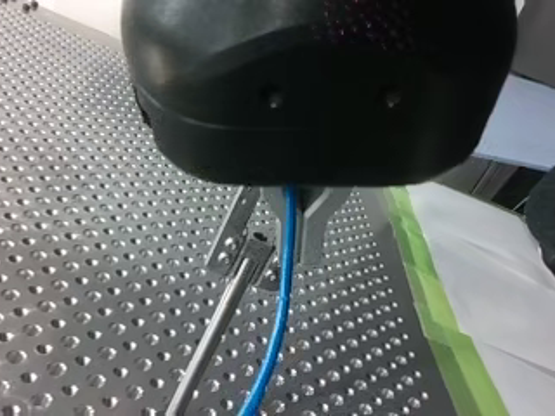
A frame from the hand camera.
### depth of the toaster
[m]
not found

